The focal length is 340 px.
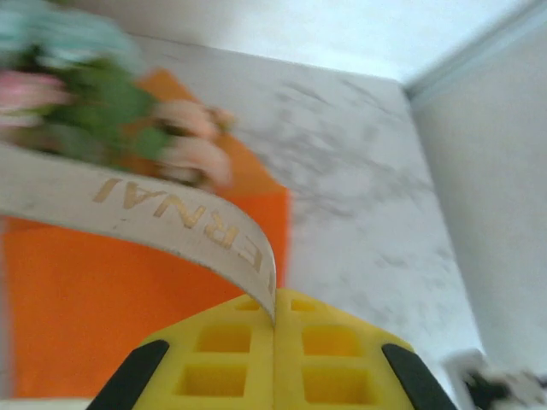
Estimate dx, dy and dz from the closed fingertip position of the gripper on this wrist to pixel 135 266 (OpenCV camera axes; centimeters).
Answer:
(-12.6, 2.8, 20.9)

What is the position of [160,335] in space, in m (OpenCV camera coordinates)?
(-0.023, 0.027, 0.068)

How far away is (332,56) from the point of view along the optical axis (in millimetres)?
552

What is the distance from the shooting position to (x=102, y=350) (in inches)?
10.86

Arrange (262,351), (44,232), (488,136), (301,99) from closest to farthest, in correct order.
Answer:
(262,351) < (44,232) < (301,99) < (488,136)

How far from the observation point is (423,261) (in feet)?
1.848

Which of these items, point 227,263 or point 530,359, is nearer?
point 227,263

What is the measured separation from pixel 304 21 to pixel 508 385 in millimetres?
455

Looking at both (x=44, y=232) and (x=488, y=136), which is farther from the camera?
(x=488, y=136)

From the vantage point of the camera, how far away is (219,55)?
1.555ft

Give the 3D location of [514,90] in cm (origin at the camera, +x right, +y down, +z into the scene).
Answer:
(40.8, -19.0, 55.9)

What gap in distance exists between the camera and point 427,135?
686mm

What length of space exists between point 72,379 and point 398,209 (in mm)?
500

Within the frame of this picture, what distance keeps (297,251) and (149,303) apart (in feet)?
0.671

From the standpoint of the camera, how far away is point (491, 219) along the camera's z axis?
60.3 cm

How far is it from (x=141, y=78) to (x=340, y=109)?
32.0cm

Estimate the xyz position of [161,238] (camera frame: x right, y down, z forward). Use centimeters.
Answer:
(-2.2, 0.7, 6.7)

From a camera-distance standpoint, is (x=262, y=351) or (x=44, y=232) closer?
(x=262, y=351)

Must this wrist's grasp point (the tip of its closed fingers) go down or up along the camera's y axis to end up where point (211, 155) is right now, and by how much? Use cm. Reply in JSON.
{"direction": "up", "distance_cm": 8.1}

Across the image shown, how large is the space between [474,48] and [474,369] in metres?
0.576

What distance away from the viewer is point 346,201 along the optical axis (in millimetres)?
515

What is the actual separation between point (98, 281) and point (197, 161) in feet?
0.482

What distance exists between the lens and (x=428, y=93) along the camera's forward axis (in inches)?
26.67

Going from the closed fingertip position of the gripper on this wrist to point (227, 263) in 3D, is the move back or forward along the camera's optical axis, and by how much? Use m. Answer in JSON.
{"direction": "back", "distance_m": 0.020}

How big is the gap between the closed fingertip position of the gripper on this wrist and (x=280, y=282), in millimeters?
312

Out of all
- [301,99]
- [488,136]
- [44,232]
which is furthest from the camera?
[488,136]

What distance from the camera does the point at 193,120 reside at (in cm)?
36.7
